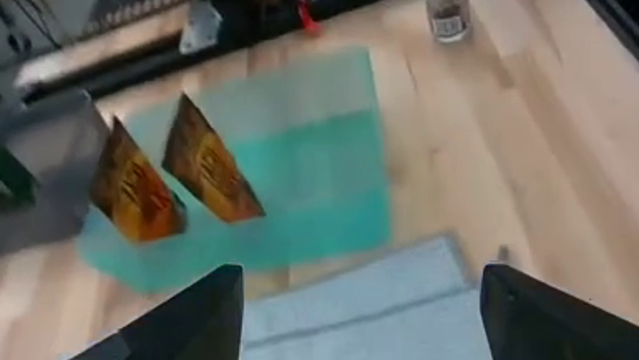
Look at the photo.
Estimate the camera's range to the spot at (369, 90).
Approx. 0.513 meters

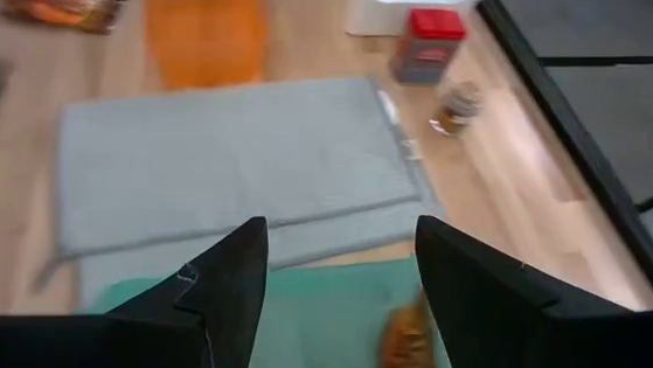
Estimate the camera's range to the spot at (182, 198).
Approx. 0.359 meters

